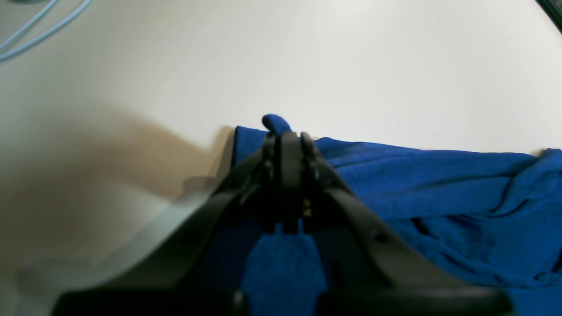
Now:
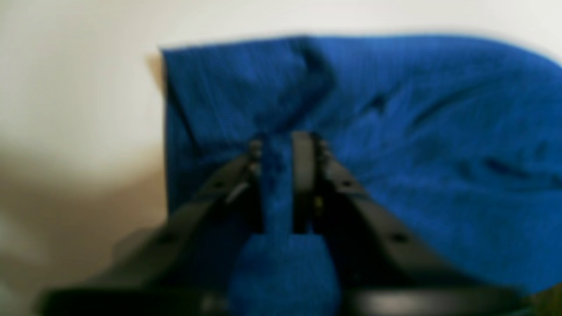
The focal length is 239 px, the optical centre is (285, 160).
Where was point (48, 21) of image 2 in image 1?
[146, 110]
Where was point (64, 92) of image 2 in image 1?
[148, 169]
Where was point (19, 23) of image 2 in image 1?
[120, 107]
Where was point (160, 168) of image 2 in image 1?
hidden
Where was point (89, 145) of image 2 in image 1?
[160, 215]
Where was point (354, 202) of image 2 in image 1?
on the gripper
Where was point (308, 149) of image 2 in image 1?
on the gripper
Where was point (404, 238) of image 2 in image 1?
on the gripper
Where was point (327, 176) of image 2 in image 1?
on the gripper
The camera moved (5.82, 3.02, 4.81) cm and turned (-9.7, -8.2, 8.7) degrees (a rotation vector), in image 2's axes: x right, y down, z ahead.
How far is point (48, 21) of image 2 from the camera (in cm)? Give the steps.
Same point in image 1: (146, 110)
Lens distortion: too large to triangulate
Estimated depth ≈ 14.4 cm
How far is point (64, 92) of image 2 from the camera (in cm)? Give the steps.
Same point in image 1: (148, 169)
Lens distortion: small
Without the rotation = (148, 169) rotated by (9.7, 8.2, -8.7) degrees = (190, 146)
Disparity in x = 190 - 64 = 126 px
Pixels from centre = 190 - 285 = -95 px
Depth = (focal length · move right - pixels from centre · move ahead) / disparity = (239 · 5.82 - (-95) · 4.81) / 126 = (1390.98 - (-456.95)) / 126 = 1847.93 / 126 = 14.7 cm
